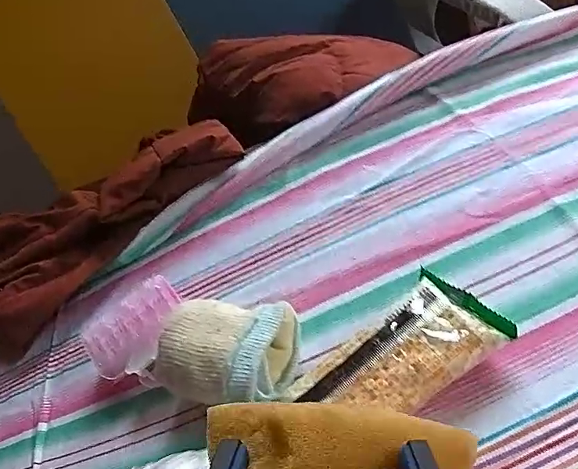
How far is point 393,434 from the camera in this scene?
11.7 centimetres

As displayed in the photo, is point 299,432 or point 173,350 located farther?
point 173,350

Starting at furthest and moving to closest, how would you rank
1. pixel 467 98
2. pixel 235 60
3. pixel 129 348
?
pixel 235 60 → pixel 467 98 → pixel 129 348

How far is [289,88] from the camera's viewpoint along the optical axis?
0.53m

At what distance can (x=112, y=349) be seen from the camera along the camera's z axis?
270 millimetres

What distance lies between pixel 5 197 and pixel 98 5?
0.45m

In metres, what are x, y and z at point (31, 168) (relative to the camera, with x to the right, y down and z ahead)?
(-0.529, -0.157, 0.894)

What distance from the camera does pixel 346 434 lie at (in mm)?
115

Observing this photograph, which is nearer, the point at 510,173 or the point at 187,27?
the point at 510,173

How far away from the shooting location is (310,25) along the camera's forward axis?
32.31 inches

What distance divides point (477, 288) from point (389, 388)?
0.08 m

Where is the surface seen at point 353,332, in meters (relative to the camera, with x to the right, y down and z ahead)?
(0.033, 0.050, 0.239)

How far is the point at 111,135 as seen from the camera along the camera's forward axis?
0.88 metres

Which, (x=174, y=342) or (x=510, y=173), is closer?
(x=174, y=342)

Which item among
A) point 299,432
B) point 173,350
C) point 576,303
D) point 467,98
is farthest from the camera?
point 467,98

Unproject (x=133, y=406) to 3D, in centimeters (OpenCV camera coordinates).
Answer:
(-9.5, 10.0, 26.6)

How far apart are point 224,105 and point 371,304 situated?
1.349 ft

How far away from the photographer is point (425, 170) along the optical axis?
12.05 inches

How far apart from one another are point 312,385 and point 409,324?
0.05m

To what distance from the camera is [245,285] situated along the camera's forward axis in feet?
0.98

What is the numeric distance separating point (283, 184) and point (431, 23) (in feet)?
3.25

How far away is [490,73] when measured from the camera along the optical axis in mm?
360

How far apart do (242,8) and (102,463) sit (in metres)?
0.77
